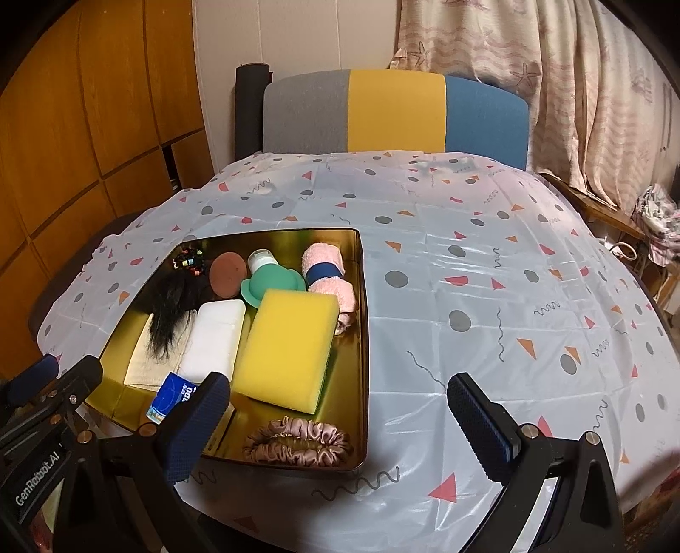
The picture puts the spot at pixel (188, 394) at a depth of 7.5 inches.
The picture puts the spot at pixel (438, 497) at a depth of 5.9 inches.
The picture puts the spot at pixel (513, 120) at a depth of 27.1 inches.
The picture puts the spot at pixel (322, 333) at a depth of 8.3 inches.
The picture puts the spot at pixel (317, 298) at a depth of 8.9 inches.
